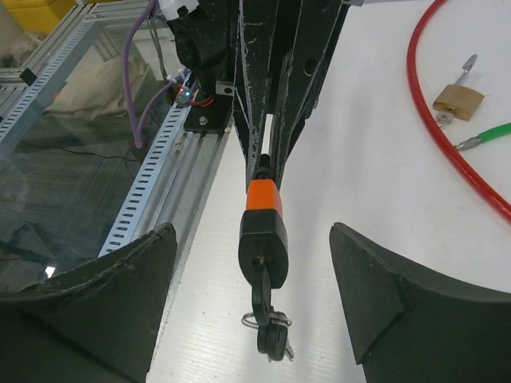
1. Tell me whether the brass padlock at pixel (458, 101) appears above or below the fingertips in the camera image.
The brass padlock at pixel (458, 101) appears above the fingertips in the camera image.
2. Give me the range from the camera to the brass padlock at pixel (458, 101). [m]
Somewhere near 0.399 m.
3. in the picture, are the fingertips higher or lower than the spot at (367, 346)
In the picture, the fingertips appear higher than the spot at (367, 346).
